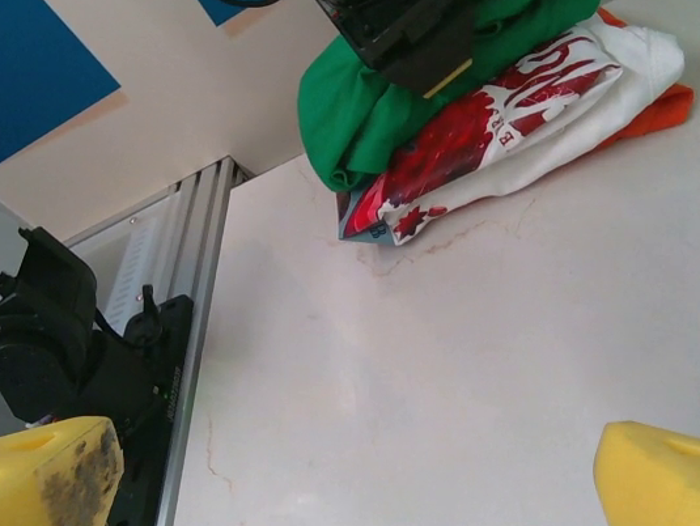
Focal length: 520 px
Which is at less depth: point column 648, row 259 or point column 287, row 374?
point column 648, row 259

What is the range offset of point column 229, row 384 behind point column 624, row 433 in cm? A rough figure will do. Say it as you would aloud.
twenty-seven centimetres

Estimate the camera's range to the red t-shirt located at column 509, row 104. I need it in cm. A rough figure will do. Say it as you would aloud.
thirty-one centimetres

Need the farther of point column 398, row 196 and point column 73, row 121 from the camera.
point column 73, row 121

What's the camera depth reading for the green t-shirt located at column 377, row 122 in cm? A rough figure will do. Say it as you would aloud.
thirty-one centimetres

Need depth of point column 575, row 8 from the camera. I need it in cm. A rough figure will do. Say it as you would aloud.
thirty centimetres

